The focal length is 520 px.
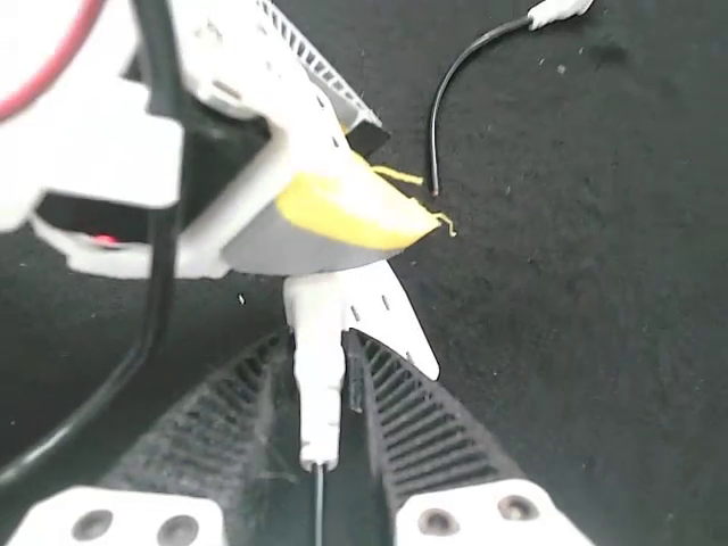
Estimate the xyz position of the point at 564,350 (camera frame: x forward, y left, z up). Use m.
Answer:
(0.209, -0.083, -0.034)

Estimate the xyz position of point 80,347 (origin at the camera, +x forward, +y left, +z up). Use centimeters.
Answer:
(17.5, 9.4, -2.8)

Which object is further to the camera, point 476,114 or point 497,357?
point 476,114

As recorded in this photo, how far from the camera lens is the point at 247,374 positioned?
0.347 ft

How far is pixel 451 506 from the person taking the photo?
0.075 meters

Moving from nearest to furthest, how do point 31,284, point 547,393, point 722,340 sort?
point 31,284 → point 547,393 → point 722,340

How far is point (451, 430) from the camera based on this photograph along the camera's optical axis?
0.300 ft

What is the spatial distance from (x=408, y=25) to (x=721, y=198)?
17.4cm

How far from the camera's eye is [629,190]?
0.243m

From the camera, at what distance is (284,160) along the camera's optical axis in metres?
0.084

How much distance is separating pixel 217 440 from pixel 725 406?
21.9 centimetres

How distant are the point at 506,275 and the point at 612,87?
0.412 feet

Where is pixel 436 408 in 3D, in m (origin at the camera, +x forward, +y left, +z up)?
(0.097, -0.015, -0.027)

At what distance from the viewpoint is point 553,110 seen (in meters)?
0.250

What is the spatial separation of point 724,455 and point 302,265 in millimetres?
203

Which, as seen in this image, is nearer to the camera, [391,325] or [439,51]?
[391,325]

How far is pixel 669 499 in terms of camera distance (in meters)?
0.196

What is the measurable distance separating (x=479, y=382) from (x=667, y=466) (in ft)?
0.264

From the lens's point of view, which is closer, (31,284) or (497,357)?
(31,284)

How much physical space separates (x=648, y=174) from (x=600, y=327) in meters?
0.086

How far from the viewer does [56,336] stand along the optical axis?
0.175 metres

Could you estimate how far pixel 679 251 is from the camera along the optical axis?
0.237 m

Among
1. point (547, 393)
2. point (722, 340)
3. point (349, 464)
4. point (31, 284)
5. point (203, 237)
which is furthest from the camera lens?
point (722, 340)
